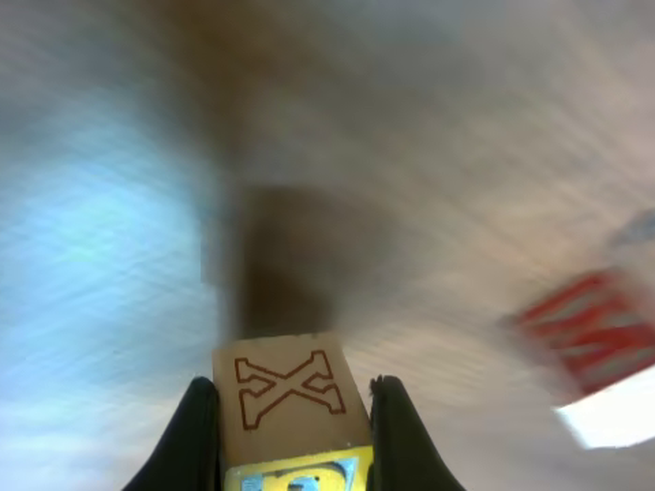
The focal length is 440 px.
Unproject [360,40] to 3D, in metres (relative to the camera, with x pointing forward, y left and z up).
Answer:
(0.081, -0.006, 0.037)

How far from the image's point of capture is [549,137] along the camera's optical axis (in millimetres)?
102

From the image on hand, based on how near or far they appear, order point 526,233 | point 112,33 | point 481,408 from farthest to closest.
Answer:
point 481,408
point 526,233
point 112,33

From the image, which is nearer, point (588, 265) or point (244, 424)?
point (244, 424)

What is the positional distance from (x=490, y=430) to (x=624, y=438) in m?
0.056

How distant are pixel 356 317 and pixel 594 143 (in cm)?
7.0

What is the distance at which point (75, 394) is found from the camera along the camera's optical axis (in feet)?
0.395

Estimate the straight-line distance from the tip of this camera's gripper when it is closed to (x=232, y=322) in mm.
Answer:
29

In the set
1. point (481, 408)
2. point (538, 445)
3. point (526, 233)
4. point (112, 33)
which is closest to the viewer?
point (112, 33)

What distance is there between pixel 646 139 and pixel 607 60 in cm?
2.5

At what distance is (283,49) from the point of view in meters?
0.079

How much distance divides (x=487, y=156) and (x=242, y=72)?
0.185 feet

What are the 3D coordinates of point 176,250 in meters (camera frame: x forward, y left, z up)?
(0.099, 0.035, -0.001)

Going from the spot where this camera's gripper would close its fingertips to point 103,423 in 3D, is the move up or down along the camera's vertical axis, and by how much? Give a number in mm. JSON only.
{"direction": "down", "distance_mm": 21}

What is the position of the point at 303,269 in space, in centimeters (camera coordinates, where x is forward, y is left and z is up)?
(11.0, 0.6, -0.6)

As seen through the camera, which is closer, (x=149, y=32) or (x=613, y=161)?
(x=149, y=32)

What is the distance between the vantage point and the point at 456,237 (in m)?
0.114

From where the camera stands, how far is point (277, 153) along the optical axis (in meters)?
0.090

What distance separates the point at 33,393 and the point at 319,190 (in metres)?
0.099

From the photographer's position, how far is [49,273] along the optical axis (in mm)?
96

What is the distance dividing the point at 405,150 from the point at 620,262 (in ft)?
0.259

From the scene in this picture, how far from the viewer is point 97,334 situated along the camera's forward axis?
0.109 metres

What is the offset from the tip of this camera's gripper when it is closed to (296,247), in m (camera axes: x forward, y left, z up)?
(0.011, -0.002, 0.033)

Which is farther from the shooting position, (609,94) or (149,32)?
(609,94)

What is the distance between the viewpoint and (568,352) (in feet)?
0.389

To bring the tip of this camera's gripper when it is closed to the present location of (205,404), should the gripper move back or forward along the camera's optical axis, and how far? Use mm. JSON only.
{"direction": "back", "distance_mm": 17}

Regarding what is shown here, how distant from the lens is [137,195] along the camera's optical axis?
89 millimetres
